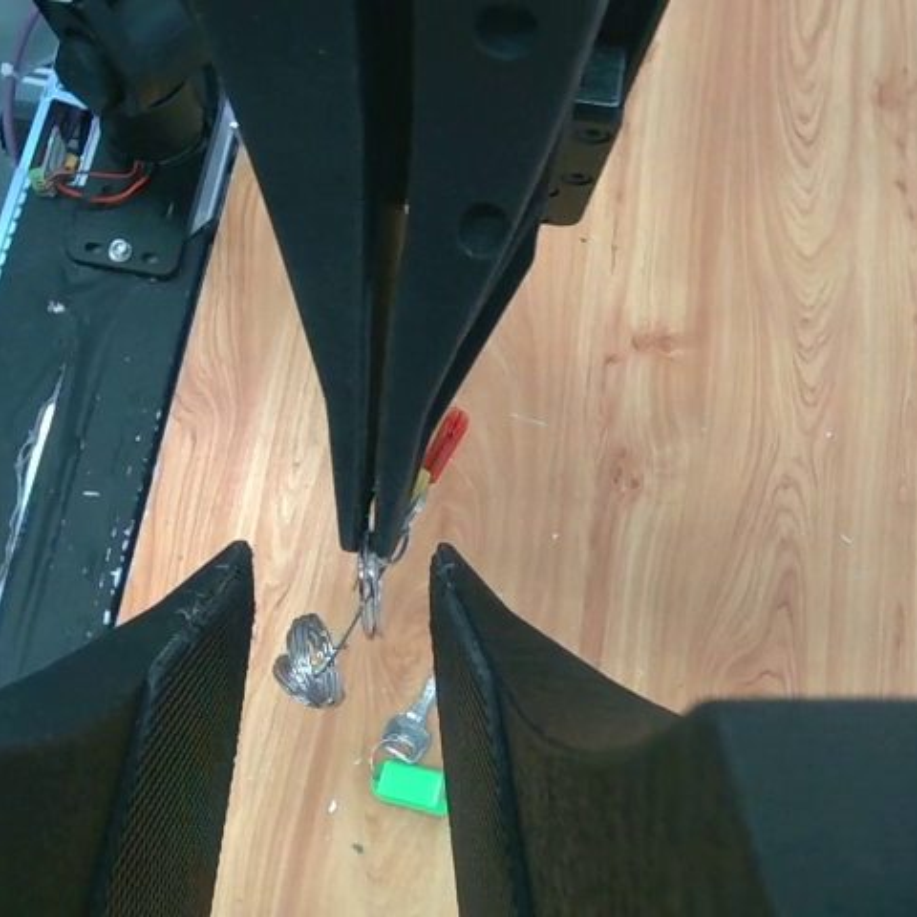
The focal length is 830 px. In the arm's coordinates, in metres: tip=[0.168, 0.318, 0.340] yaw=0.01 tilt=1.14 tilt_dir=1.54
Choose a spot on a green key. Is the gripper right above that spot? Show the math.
Green key: at (411, 784)
Going straight down, the gripper lands at: (317, 643)
Offset right in the image ≈ 0.051 m
Offset up in the image ≈ -0.074 m
Image right, in the arm's axes = (cos(yaw), sin(yaw)) = (cos(0.01), sin(0.01)) = (1.000, 0.010)
Image up, in the arm's axes = (-sin(yaw), cos(yaw)) = (-0.010, 1.000)
Move = offset right * image right + offset up * image up = 0.051 * (1.000, 0.010) + (-0.074) * (-0.010, 1.000) = (0.052, -0.073) m
Target = tip + move = (0.168, 0.318) + (0.052, -0.073) = (0.220, 0.245) m
Distance to move = sqrt(0.052^2 + (-0.073)^2) = 0.090 m
Lined up (within 0.02 m)? 0.090 >= 0.02, so no
